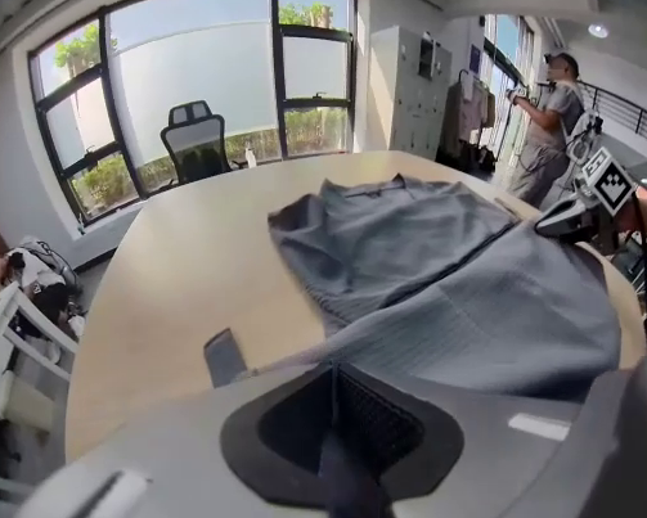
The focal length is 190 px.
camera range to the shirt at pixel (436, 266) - 0.185 m
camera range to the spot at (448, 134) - 2.282 m
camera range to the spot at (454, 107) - 2.046 m
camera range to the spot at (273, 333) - 0.155 m
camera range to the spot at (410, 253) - 0.210 m
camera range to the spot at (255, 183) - 0.460 m
